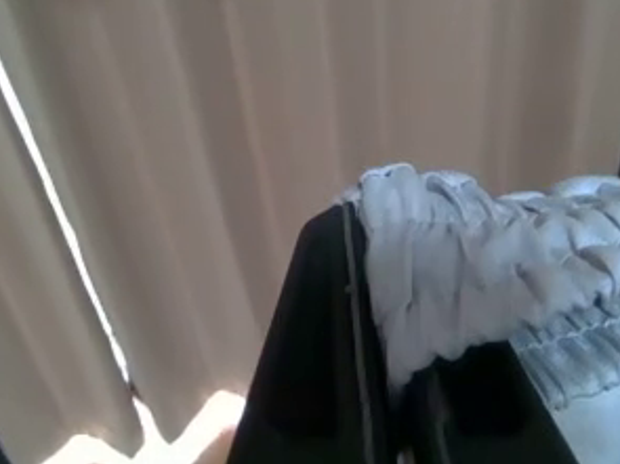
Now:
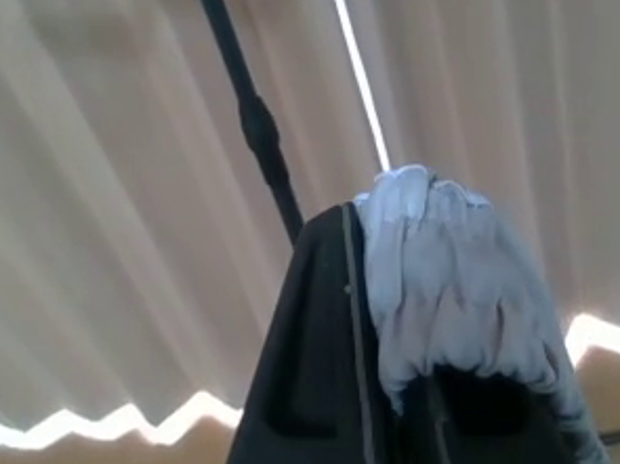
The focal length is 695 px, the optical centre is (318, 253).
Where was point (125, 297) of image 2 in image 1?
out of view
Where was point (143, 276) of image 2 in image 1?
out of view
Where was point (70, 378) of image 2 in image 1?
out of view
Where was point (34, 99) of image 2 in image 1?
out of view
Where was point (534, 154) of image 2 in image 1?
[228, 198]
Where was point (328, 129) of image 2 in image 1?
out of view
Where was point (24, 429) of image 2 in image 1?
out of view
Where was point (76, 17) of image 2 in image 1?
out of view
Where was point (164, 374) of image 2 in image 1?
out of view
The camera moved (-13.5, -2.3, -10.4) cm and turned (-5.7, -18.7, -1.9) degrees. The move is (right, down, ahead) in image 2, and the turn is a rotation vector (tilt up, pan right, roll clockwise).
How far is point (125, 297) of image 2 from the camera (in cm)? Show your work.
In image 1: out of view, so can't triangulate
Estimated depth: about 129.5 cm
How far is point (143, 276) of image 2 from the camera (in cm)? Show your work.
In image 1: out of view, so can't triangulate
Estimated depth: about 124.7 cm
